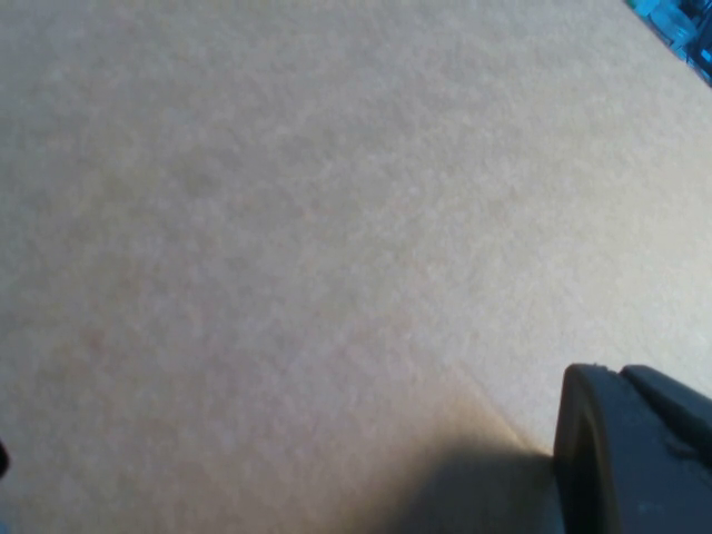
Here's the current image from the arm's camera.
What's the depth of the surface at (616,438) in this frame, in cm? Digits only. 9.1
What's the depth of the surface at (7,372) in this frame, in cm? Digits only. 9.5
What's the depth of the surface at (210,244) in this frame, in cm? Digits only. 12.1
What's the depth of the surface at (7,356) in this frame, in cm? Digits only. 9.6
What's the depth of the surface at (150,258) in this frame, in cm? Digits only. 11.4
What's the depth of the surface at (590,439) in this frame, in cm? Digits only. 9.8
